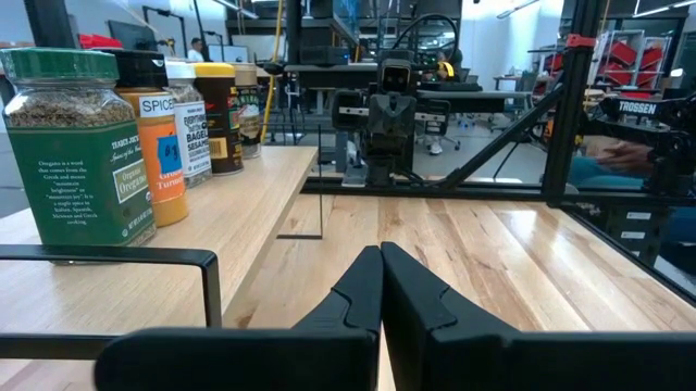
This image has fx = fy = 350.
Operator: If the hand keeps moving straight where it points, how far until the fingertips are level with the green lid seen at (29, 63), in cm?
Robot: 6.8
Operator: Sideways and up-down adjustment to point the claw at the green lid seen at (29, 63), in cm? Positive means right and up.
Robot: (-15.1, +5.9)
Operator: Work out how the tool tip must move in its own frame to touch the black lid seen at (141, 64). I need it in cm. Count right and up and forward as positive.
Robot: (-13.3, +6.0, +12.3)
